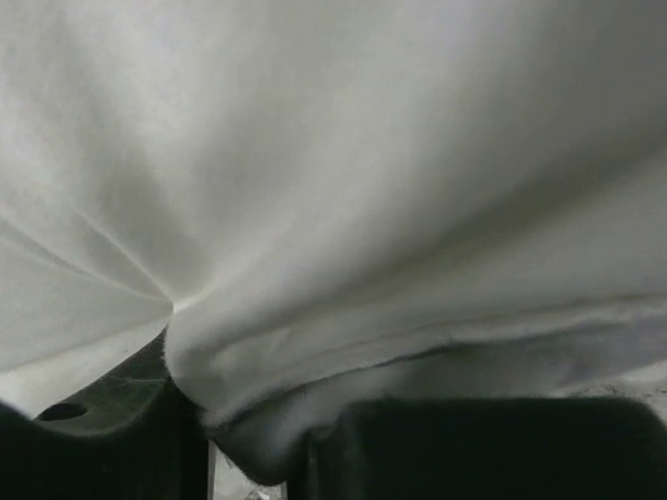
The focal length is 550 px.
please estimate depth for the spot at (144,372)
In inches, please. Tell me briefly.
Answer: I'd estimate 3.5 inches.
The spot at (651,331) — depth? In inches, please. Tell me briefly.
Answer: 7.8 inches.
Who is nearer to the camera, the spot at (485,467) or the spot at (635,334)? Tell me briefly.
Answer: The closer one is the spot at (485,467).
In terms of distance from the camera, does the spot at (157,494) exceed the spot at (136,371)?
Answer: no
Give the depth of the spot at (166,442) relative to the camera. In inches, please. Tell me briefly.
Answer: It's about 2.6 inches away.
